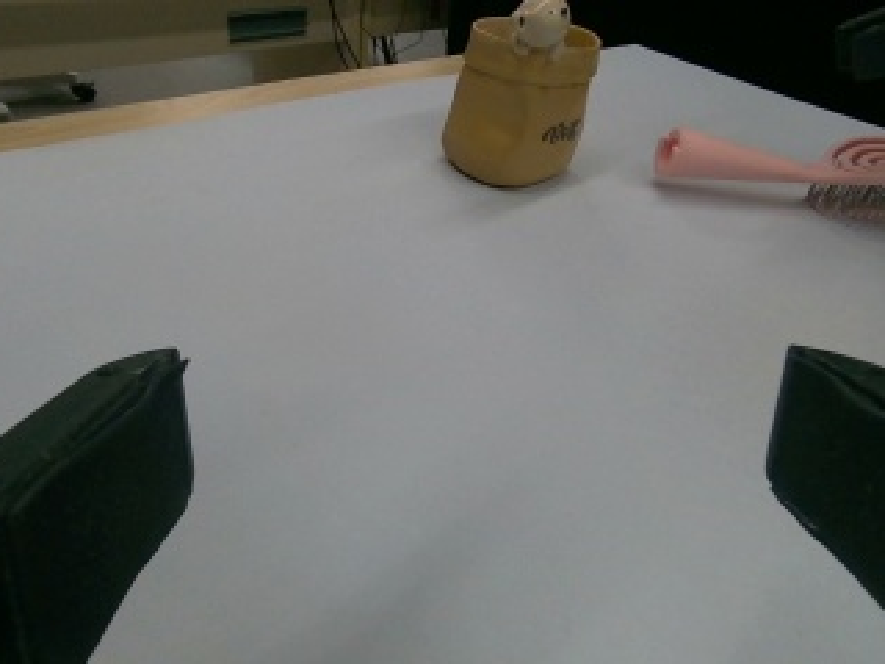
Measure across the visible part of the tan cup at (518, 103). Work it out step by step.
Real size: about 7.2 cm
Edge pixels: (498, 183), (533, 50)
Size in the image = sqrt((533 - 498)^2 + (183 - 50)^2) = 138 px
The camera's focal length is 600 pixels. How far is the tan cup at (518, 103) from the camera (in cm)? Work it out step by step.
Distance from the camera = focal length * real size / size in the image = 600 * 7.2 / 138 = 31.3 cm
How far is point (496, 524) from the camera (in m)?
0.18
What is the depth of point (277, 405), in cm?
20.7
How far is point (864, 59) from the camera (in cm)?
30.3
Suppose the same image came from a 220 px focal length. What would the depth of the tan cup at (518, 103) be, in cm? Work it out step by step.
Distance from the camera = focal length * real size / size in the image = 220 * 7.2 / 138 = 11.5 cm
